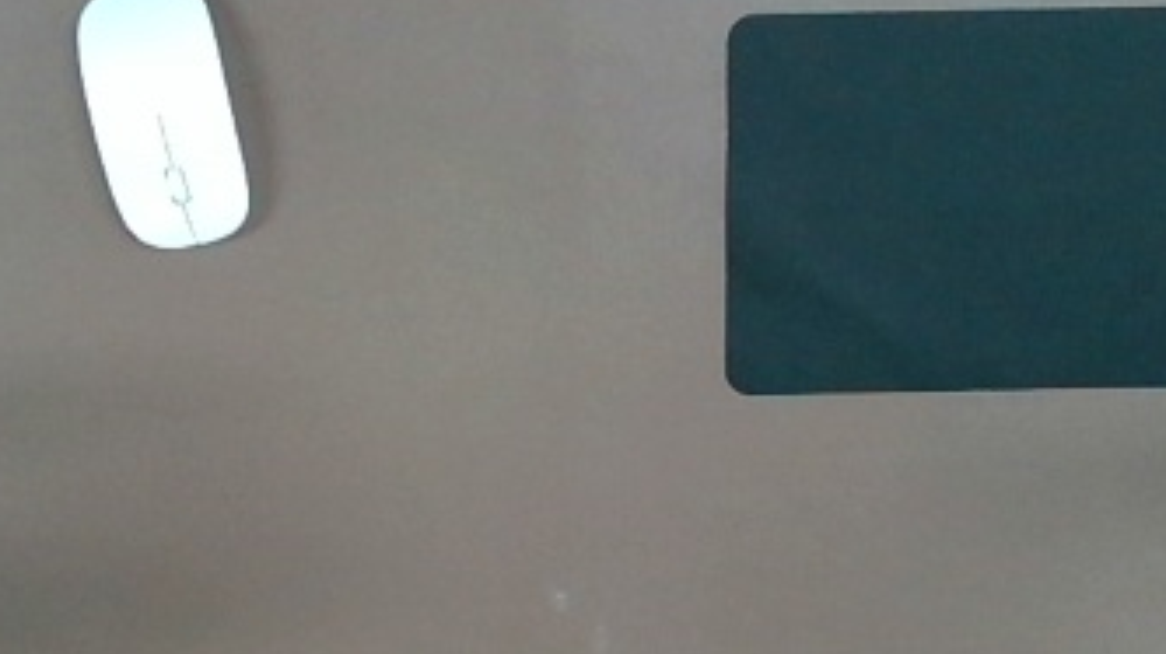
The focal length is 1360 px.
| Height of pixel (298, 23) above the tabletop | 0cm |
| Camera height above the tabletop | 58cm |
